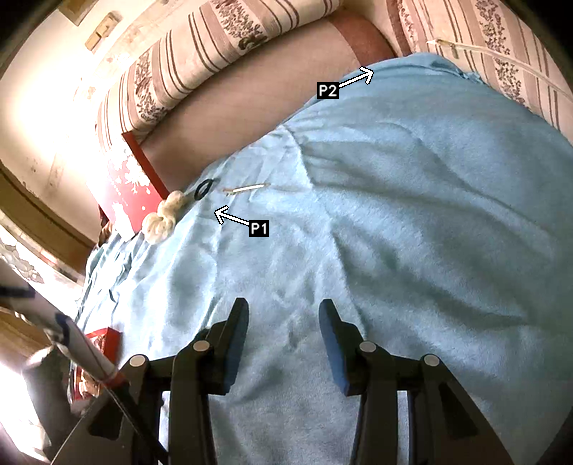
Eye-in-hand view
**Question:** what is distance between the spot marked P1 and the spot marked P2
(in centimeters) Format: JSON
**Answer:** {"estimate_cm": 39.7}

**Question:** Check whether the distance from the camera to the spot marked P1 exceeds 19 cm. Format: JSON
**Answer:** {"estimate": true}

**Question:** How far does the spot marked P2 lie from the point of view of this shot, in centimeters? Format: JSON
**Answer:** {"estimate_cm": 30.1}

